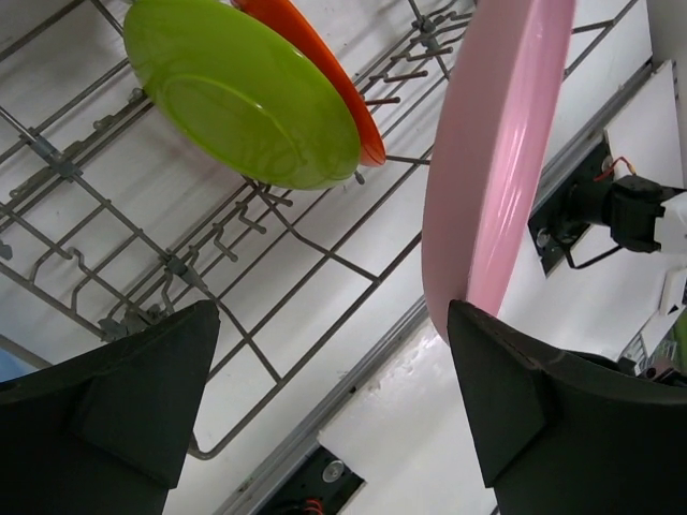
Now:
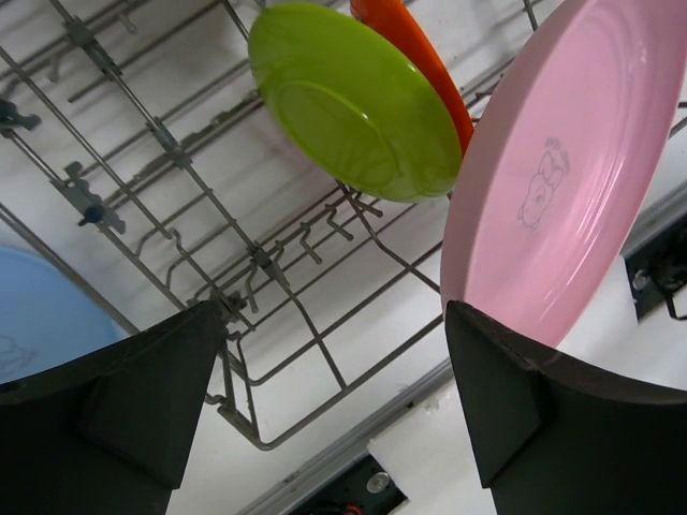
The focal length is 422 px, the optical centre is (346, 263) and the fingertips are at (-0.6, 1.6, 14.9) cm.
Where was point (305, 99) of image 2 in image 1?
[196, 95]
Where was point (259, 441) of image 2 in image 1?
[198, 451]
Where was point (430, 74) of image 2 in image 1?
[319, 61]
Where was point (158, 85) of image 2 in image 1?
[27, 93]
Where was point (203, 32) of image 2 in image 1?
[72, 33]
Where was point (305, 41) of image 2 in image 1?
[185, 33]
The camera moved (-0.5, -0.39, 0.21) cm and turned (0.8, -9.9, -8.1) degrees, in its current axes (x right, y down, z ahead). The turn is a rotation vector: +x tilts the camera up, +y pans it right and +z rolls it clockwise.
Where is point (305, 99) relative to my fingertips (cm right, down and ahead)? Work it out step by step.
In image 1: (196, 95)
Lens distortion: small
Corrected for the turn = (196, 95) rotated by (-0.8, 9.9, 8.1) degrees = (298, 95)
Parallax in x = 298 - 305 = -7 px, too small to triangulate
Depth ~ 23.7 cm
Right of the camera = (x - centre x) * depth / focal length = (305 - 346) * 23.7 / 422 = -2.3 cm
Down from the camera = (y - centre y) * depth / focal length = (99 - 263) * 23.7 / 422 = -9.2 cm
From the fingertips = (right, down, depth) - fingertips = (-2.3, -9.2, 23.7) - (-0.6, 1.6, 14.9) = (-1.7, -10.8, 8.8) cm
Between the fingers? no
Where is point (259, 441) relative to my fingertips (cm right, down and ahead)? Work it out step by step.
In image 1: (198, 451)
Lens distortion: small
Corrected for the turn = (198, 451) rotated by (-0.8, 9.9, 8.1) degrees = (251, 432)
Parallax in y = 432 - 441 = -9 px, too small to triangulate
Depth ~ 25.3 cm
Right of the camera ~ -5.3 cm
Down from the camera ~ 10.8 cm
From the fingertips = (right, down, depth) - fingertips = (-5.3, 10.8, 25.3) - (-0.6, 1.6, 14.9) = (-4.7, 9.2, 10.4) cm
Between the fingers? no
